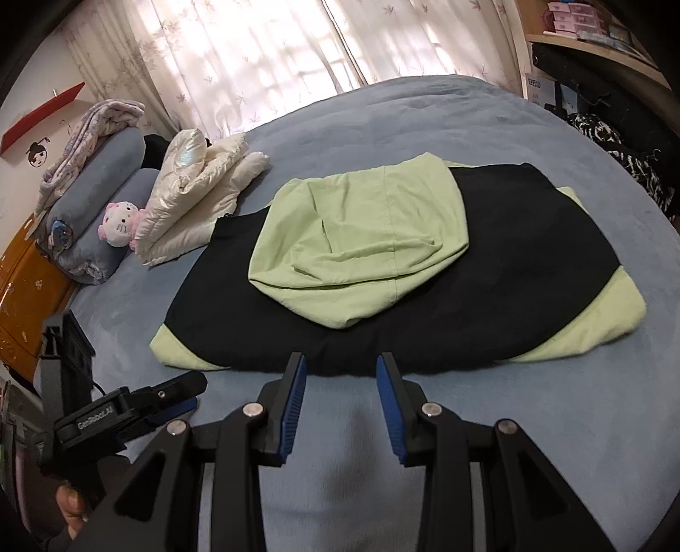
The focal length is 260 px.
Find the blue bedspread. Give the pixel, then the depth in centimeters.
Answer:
(468, 111), 49.2 centimeters

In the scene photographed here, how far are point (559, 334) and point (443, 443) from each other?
7.00 inches

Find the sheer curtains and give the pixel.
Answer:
[255, 51]

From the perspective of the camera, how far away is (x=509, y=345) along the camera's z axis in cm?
17.1

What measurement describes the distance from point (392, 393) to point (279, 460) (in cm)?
4.6

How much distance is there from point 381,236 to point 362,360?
141 millimetres

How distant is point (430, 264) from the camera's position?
0.767 ft

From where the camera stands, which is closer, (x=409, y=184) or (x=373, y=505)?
(x=373, y=505)

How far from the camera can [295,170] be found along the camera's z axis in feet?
1.695

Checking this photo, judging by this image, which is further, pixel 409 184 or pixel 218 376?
pixel 409 184

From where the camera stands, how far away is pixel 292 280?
25.6 cm

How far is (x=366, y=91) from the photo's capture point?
0.883m

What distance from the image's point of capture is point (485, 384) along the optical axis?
0.526 ft

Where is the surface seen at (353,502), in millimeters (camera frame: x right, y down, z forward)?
(8, 144, 134)

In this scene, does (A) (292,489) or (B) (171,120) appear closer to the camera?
(A) (292,489)

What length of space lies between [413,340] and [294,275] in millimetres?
134

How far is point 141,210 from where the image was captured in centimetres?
72.3

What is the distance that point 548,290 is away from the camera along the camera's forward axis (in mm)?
179

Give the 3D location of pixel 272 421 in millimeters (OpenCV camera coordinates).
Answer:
(-22, 41, 73)
